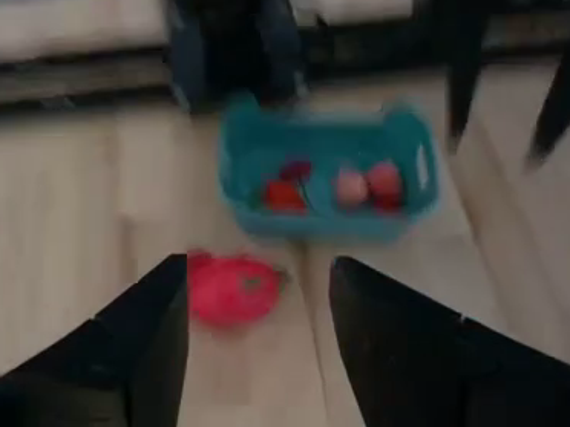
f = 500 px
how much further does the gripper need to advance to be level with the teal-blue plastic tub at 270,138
31.8 centimeters
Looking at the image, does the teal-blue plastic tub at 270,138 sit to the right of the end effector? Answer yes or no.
yes
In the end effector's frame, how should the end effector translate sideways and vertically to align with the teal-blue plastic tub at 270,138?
right by 3.6 centimeters / down by 4.3 centimeters
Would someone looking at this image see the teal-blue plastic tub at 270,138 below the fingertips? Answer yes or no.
no
